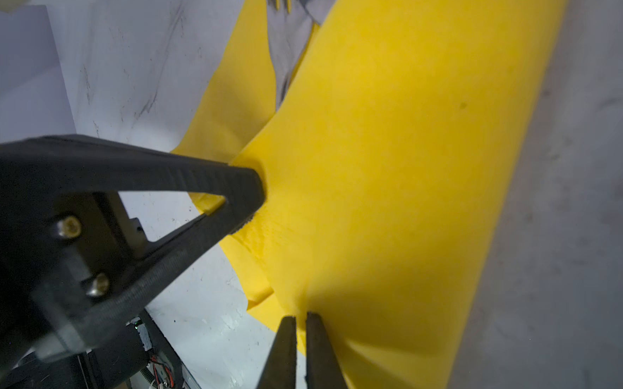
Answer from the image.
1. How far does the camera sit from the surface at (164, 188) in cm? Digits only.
7.9
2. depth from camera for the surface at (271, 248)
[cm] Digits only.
10.6
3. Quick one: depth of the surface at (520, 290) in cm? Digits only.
6.5
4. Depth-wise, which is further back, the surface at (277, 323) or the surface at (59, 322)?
surface at (277, 323)
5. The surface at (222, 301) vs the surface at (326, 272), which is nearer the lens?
surface at (326, 272)
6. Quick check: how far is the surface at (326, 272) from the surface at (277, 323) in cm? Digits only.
5.4
